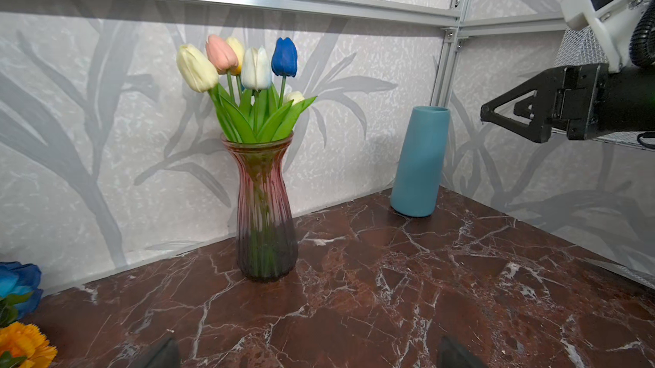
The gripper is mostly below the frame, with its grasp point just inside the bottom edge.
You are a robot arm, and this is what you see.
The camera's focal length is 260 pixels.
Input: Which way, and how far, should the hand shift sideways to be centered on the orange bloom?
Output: 31.5 centimeters to the left.
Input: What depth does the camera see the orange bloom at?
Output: 28.5 centimeters.
